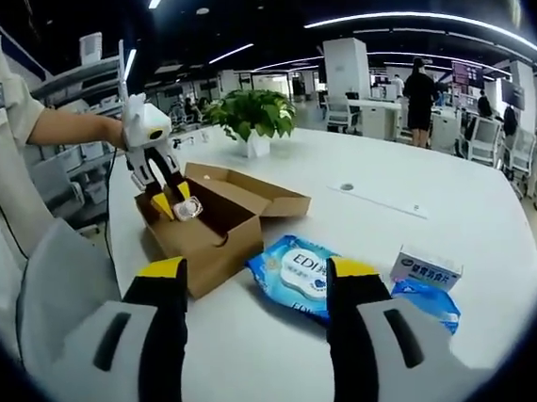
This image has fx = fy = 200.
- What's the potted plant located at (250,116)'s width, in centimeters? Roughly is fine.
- around 28 centimeters
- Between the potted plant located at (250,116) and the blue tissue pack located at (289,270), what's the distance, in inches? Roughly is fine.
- around 24 inches
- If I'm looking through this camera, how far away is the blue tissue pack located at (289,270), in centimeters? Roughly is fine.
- around 25 centimeters
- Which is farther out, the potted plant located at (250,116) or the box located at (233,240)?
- the potted plant
